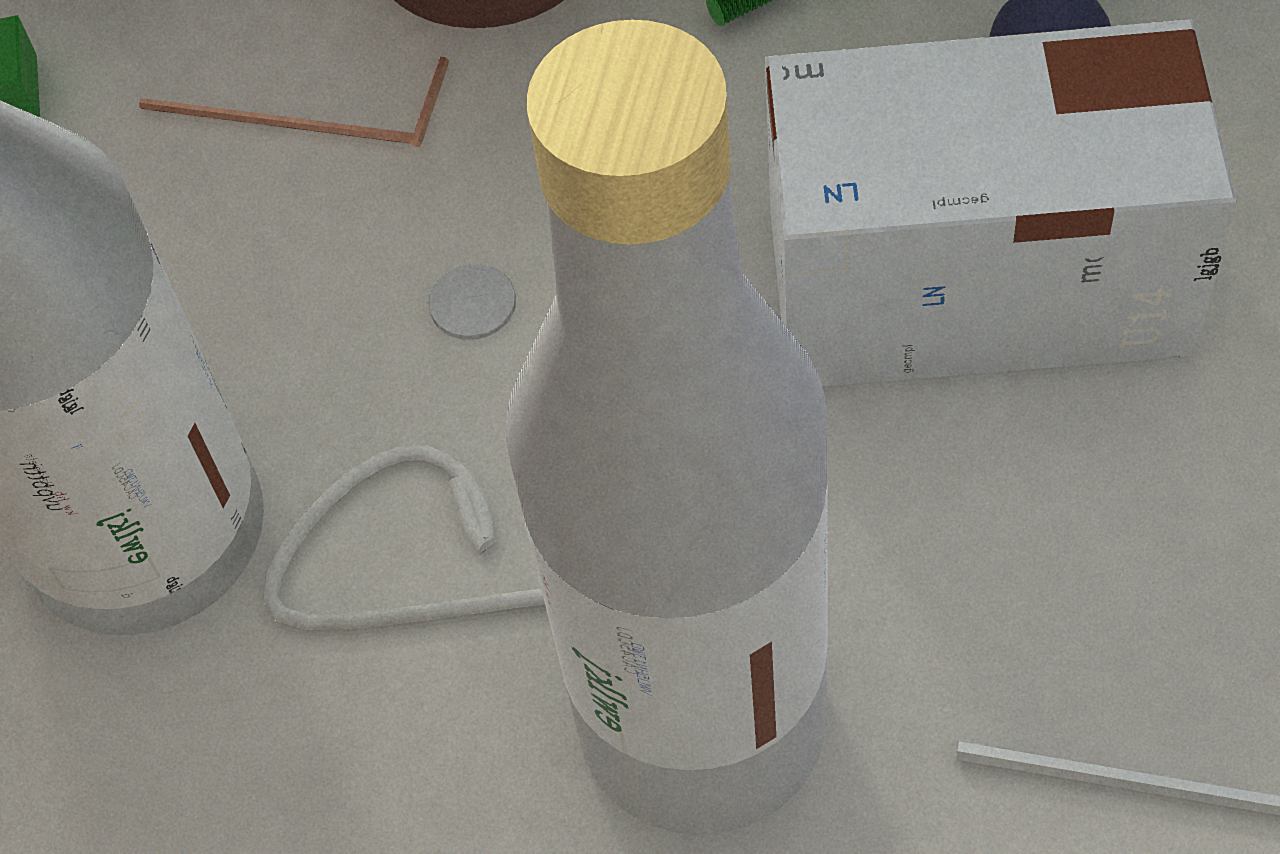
The direct distance between the box at [996, 201] and the bottle at [669, 448] works out to 0.169 m.
Measured in 3D, the distance from the hex key at [315, 124] to the spot at [933, 52] is 0.187 m.
Seen from the camera, the hex key at [315, 124] lies at a depth of 0.620 m.
The distance between the camera and the bottle at [669, 448] comes out to 0.370 m.
For the spot at [587, 315] versus the box at [996, 201], closer to the camera is the spot at [587, 315].
The camera sees the spot at [818, 251] at a depth of 0.513 m.
